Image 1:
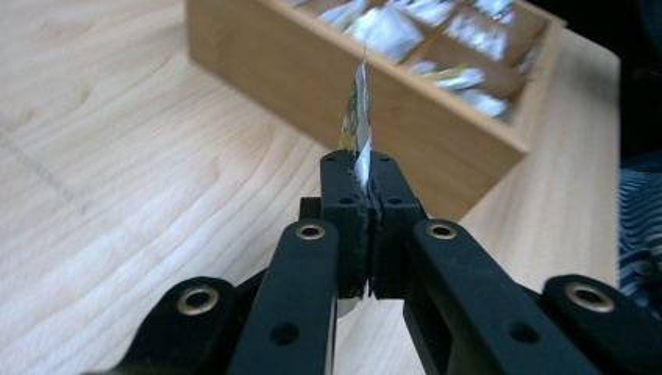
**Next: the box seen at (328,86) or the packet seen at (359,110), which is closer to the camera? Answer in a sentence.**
The packet sits closer.

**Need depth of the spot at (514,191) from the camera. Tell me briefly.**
About 262 millimeters from the camera.

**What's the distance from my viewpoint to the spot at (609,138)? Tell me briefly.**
About 352 millimeters.

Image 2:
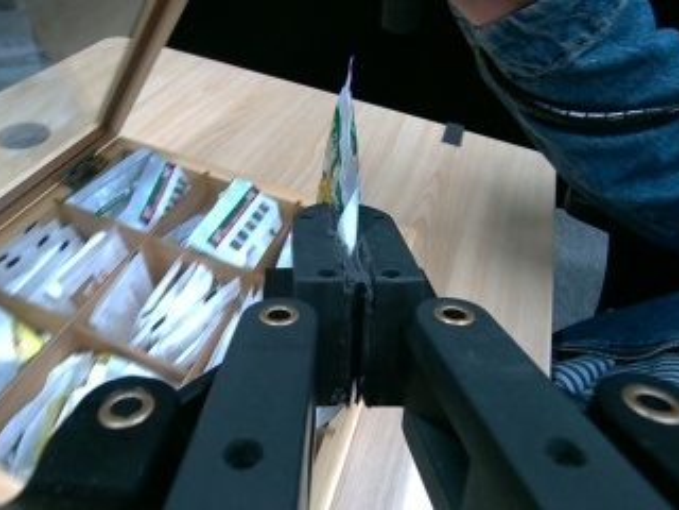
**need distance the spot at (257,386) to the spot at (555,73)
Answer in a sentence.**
It's about 292 millimeters.

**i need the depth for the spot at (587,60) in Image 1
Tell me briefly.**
471 millimeters or so.

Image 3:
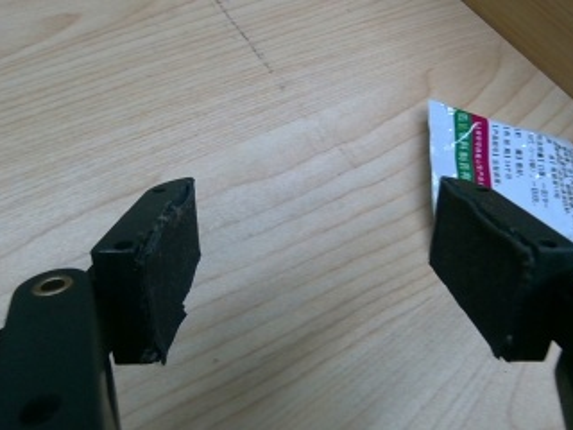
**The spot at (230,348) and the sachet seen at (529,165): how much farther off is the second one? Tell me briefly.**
32 millimeters.

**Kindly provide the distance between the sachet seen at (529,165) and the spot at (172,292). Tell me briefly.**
approx 141 millimeters

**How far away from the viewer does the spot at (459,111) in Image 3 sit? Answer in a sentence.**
The camera is 161 millimeters from the spot at (459,111) in Image 3.

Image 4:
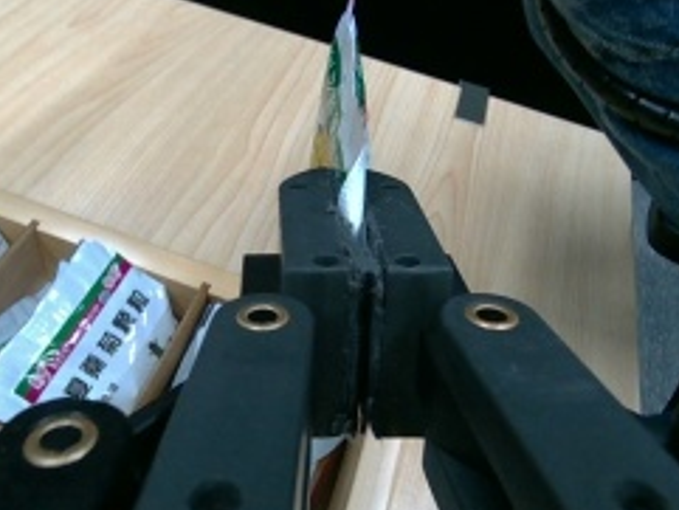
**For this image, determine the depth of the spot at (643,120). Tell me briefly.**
219 millimeters from the camera.

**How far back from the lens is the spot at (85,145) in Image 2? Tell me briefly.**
Around 296 millimeters.

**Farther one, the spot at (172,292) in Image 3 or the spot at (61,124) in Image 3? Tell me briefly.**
The spot at (61,124) in Image 3, by depth.

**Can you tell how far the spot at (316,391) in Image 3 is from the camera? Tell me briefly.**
Close to 115 millimeters.

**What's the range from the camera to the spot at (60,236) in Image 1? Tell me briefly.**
Roughly 157 millimeters from the viewpoint.

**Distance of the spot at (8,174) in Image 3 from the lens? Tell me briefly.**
Approximately 133 millimeters.

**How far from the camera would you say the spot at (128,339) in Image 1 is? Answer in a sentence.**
It's about 140 millimeters away.

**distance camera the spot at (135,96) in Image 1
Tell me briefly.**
Somewhere near 220 millimeters.

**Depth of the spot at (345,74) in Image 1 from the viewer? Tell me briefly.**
Maybe 191 millimeters.

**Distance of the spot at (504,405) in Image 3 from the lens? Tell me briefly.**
121 millimeters from the camera.

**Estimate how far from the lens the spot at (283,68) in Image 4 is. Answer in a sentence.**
I'd estimate 432 millimeters.

